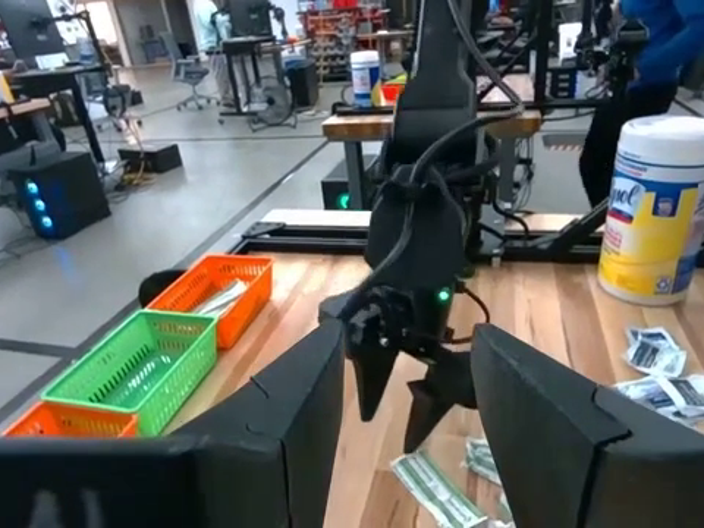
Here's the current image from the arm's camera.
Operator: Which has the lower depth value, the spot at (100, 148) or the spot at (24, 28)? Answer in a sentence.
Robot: Checking the spot at (100, 148) against the spot at (24, 28), the one with less depth is the spot at (24, 28).
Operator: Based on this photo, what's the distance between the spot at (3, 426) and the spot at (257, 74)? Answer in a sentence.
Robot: The spot at (3, 426) and the spot at (257, 74) are 15.8 ft apart.
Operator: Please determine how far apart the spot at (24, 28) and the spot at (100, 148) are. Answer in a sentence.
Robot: The direct distance between the spot at (24, 28) and the spot at (100, 148) works out to 3.4 ft.
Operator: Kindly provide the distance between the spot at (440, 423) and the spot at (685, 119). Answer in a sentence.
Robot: Taking depth into account, the spot at (440, 423) and the spot at (685, 119) are 1.4 ft apart.
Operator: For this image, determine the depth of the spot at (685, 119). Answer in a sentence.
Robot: The z-distance from the camera to the spot at (685, 119) is 1.7 ft.
